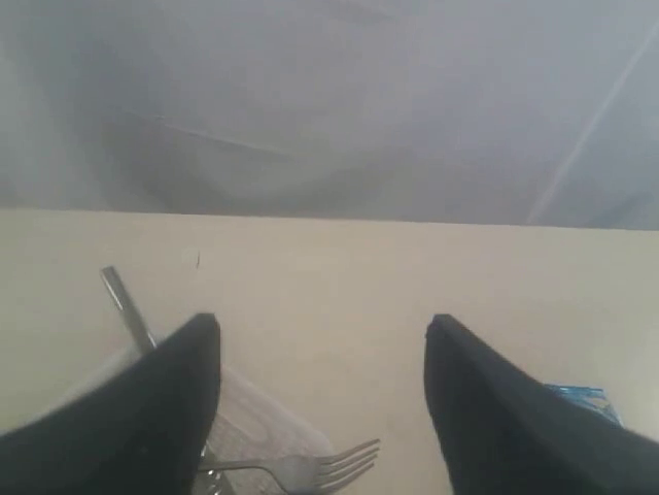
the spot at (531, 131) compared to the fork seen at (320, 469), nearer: fork seen at (320, 469)
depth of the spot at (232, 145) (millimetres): 858
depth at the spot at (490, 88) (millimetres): 848
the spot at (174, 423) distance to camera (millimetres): 87
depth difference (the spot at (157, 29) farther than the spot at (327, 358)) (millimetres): 228
